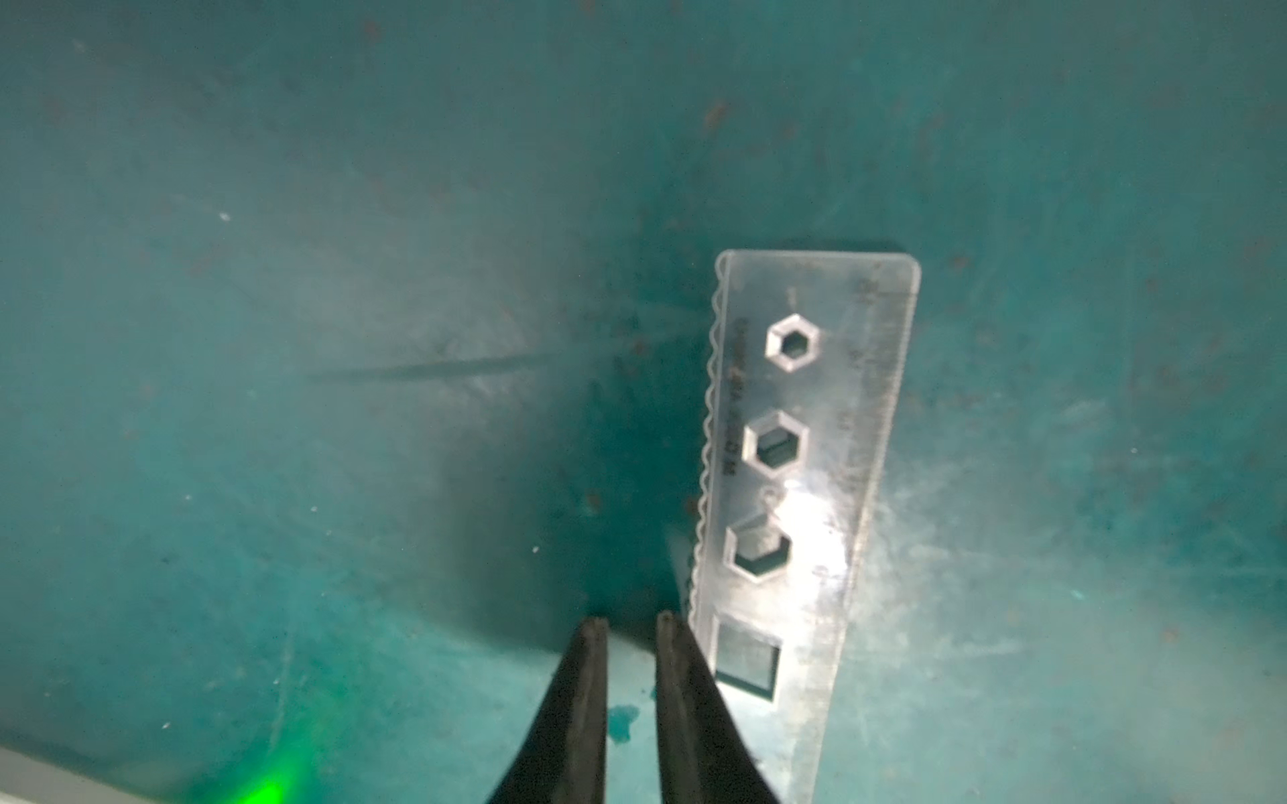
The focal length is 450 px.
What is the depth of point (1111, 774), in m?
0.096
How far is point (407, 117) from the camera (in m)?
0.065
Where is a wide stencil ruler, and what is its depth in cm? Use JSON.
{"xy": [811, 327], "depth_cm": 7.0}
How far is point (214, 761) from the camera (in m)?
0.113
